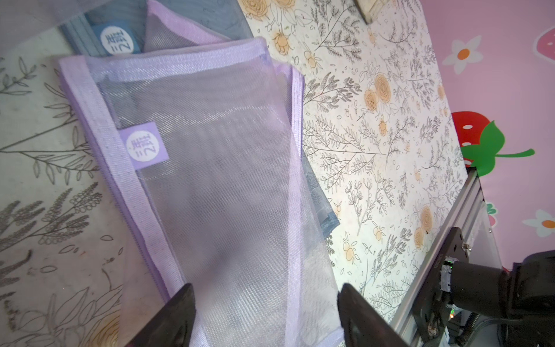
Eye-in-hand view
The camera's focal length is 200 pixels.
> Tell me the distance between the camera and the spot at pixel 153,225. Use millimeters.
107 millimetres
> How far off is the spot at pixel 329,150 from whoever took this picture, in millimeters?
207 millimetres
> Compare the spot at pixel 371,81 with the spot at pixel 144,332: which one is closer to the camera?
the spot at pixel 144,332
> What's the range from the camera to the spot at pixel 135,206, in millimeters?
104 millimetres
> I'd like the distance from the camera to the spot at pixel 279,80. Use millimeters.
177 millimetres
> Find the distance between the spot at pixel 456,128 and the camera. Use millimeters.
456 millimetres
